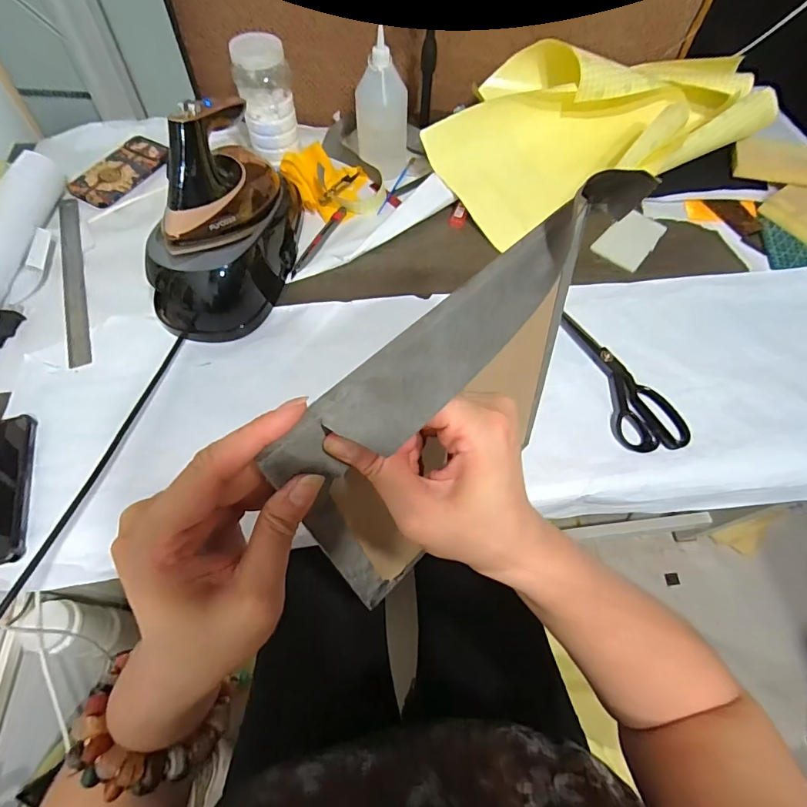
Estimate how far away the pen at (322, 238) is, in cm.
67.0
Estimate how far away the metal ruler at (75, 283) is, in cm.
63.1
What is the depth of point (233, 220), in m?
0.497
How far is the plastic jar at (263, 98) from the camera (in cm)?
66.6
